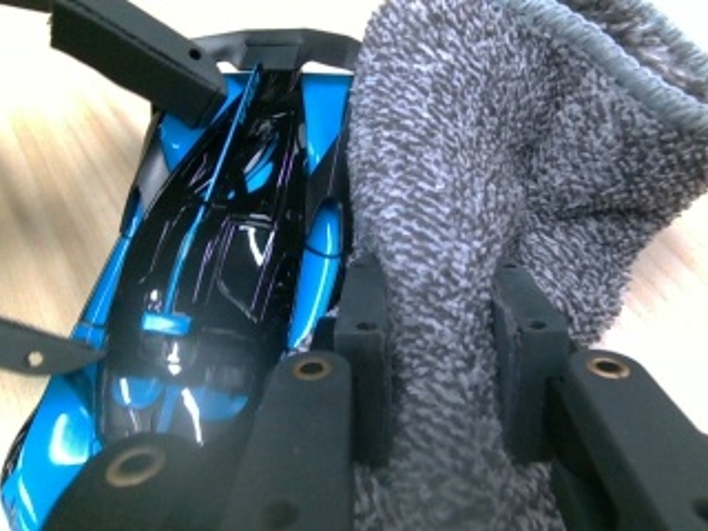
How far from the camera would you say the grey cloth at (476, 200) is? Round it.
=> About 8 cm.
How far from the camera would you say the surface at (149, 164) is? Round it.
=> About 14 cm.
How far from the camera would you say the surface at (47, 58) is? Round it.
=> About 21 cm.
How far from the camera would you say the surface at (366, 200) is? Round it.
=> About 9 cm.
